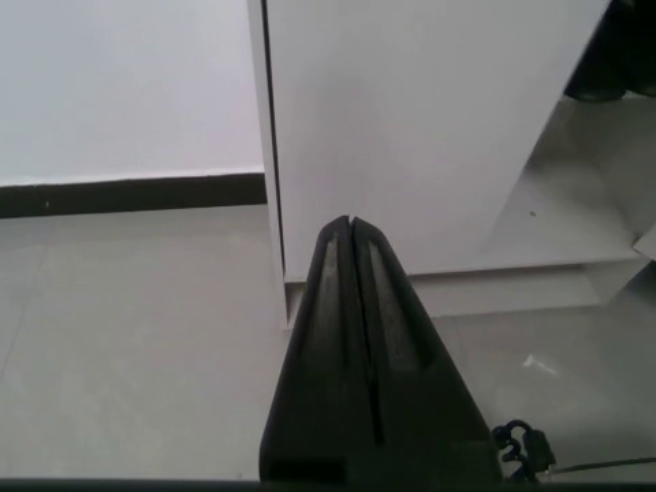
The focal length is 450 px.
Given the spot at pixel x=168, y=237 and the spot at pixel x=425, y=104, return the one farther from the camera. My answer is the spot at pixel x=168, y=237.
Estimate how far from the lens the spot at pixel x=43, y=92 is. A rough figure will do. Depth: 25 inches.
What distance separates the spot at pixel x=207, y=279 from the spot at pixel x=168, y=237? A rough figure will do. approx 5 inches
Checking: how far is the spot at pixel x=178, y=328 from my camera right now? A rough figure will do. That's 27 inches.
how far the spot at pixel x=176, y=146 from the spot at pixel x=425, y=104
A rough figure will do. About 19 inches, straight-line.
